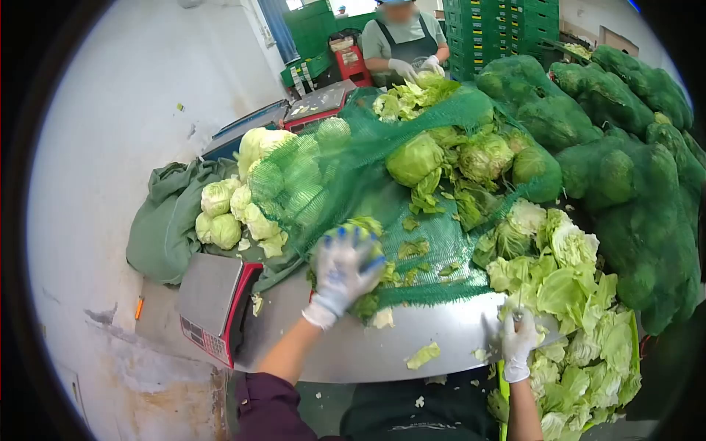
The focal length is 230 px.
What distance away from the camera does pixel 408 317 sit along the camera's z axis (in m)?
0.486

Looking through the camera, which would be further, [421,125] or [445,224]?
[445,224]

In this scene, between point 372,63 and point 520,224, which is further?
point 372,63

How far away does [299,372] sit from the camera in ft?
1.053

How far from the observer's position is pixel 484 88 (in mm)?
849

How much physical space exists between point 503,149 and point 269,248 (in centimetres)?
72.7

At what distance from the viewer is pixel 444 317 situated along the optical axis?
1.547 ft

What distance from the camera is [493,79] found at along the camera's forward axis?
0.774 metres

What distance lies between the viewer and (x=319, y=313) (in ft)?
1.158

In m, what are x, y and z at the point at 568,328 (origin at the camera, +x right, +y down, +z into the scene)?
(0.463, 0.227, 0.345)

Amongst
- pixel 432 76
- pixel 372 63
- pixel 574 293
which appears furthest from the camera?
pixel 372 63

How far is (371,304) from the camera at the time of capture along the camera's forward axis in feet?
1.581

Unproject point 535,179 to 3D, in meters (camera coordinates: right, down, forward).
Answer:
(0.404, -0.131, 0.445)

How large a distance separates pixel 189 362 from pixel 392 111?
6.685 feet

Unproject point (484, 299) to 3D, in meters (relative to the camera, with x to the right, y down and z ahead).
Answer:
(0.263, 0.160, 0.470)

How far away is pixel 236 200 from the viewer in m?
0.660

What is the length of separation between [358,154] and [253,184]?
30.7 centimetres

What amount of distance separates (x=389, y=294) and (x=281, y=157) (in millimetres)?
508

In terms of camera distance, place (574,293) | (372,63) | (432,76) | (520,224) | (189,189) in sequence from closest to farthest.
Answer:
1. (574,293)
2. (520,224)
3. (189,189)
4. (432,76)
5. (372,63)

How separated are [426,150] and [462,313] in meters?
0.421

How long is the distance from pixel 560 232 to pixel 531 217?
0.103 meters

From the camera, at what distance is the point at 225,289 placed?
0.498 m

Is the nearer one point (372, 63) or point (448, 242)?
point (448, 242)
